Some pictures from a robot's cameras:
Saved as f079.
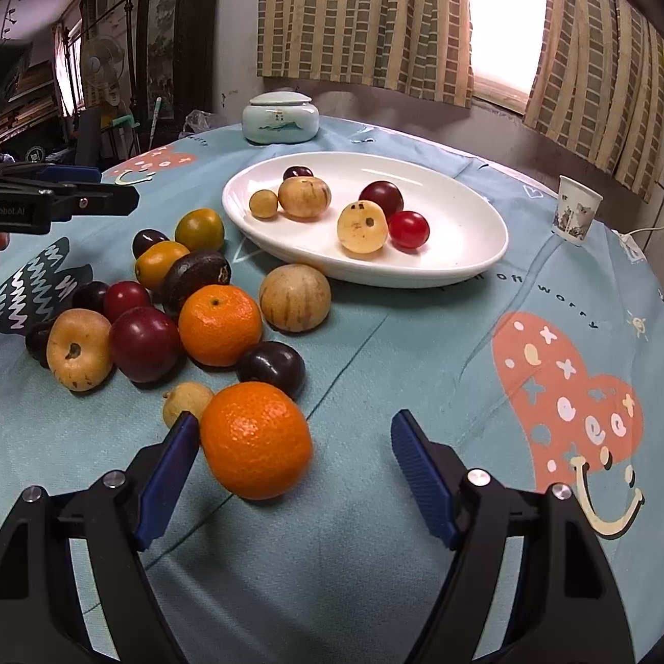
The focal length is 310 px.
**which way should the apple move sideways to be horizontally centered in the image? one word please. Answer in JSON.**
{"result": "right"}

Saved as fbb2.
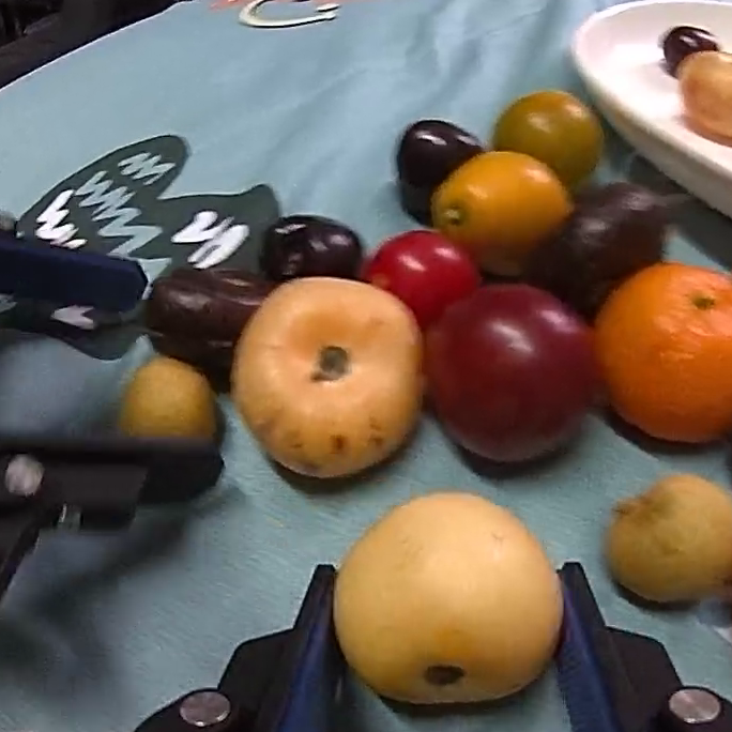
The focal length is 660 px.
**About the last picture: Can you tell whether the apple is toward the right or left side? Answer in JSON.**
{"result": "right"}

